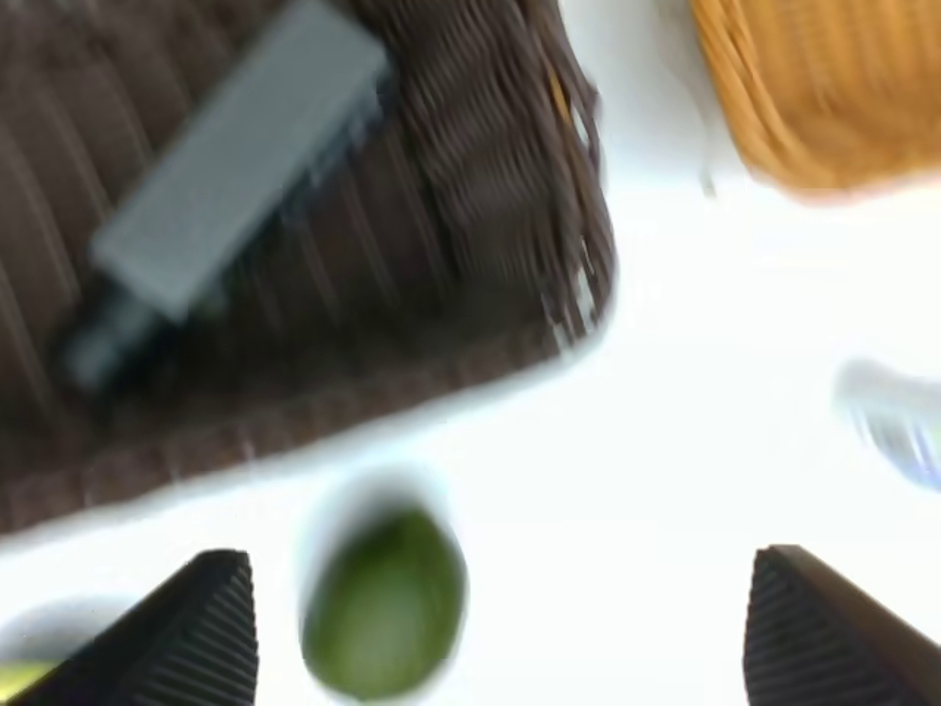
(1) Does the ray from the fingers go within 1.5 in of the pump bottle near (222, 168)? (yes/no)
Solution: no
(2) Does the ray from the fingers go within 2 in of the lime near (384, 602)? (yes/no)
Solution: no
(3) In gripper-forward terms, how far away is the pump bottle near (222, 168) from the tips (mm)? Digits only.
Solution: 160
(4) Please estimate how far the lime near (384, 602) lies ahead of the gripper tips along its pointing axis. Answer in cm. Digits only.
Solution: 14.9
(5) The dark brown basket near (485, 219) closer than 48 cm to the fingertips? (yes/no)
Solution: yes
